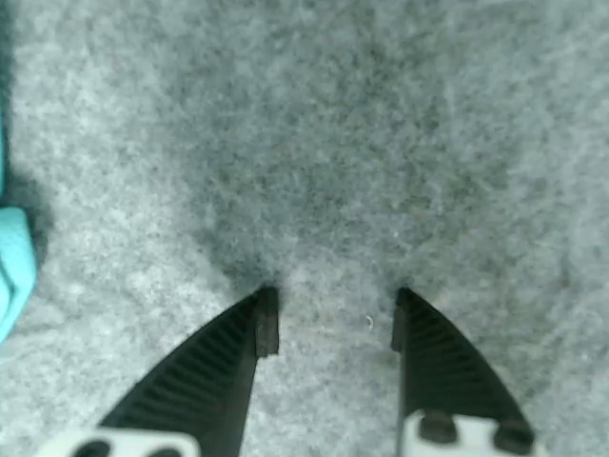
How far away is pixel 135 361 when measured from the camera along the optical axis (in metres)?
0.156

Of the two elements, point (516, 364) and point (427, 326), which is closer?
point (427, 326)

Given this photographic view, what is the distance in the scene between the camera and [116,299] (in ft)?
0.483

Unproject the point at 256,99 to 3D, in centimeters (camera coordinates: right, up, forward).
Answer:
(-1.1, 3.6, 12.4)

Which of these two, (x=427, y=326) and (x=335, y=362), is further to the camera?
(x=335, y=362)

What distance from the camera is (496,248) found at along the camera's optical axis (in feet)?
0.460

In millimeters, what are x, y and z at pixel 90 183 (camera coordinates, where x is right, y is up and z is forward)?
(-62, 13, 132)

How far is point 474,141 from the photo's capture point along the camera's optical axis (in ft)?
0.422

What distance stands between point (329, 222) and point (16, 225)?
92mm

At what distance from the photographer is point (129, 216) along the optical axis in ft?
0.447

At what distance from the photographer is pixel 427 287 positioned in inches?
5.70

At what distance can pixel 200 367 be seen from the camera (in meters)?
0.099

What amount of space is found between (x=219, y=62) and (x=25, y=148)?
63 mm

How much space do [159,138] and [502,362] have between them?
13.9cm

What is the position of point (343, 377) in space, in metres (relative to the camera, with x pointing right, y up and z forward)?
(0.018, -0.055, 0.158)

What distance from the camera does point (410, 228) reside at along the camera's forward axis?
138 millimetres

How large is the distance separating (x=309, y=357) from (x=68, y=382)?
0.294 feet

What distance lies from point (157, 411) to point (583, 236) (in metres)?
0.135

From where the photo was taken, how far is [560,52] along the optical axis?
12.0 cm
